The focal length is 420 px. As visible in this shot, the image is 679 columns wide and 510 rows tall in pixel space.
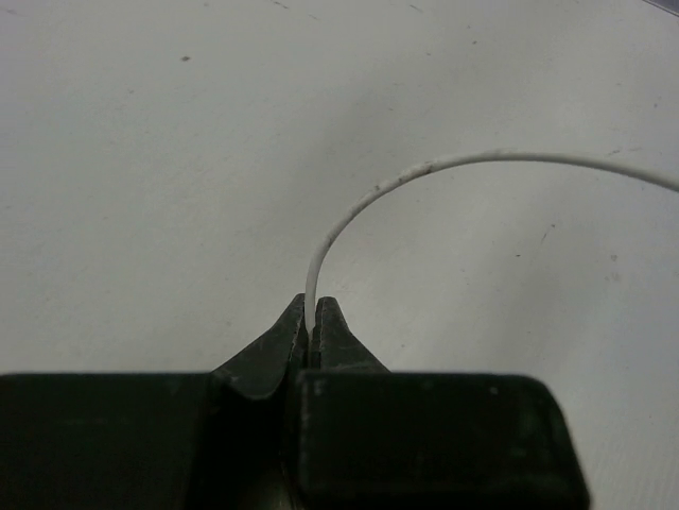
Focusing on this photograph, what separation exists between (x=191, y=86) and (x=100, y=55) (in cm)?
8.6

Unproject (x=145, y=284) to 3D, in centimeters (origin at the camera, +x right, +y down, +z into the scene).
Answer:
(-12.0, 1.6, 26.7)

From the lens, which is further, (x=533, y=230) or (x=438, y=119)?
(x=438, y=119)

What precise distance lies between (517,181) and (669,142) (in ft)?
0.513

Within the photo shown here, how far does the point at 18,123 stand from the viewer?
0.313 metres

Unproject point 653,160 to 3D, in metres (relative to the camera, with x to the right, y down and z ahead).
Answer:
(0.272, -0.083, 0.349)

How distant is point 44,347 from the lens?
0.245 metres

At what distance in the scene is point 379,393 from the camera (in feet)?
0.108

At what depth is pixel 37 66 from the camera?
339 mm

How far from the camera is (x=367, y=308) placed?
0.272 meters

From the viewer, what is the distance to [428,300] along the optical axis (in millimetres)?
279

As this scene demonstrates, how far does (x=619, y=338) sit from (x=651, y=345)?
0.022m

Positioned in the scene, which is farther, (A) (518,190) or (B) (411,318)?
(A) (518,190)

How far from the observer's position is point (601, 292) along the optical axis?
0.954ft

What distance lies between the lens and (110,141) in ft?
1.027

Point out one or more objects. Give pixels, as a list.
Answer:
- thin white cord [424, 170]

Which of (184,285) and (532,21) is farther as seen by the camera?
(532,21)

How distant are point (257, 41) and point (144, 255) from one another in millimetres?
223
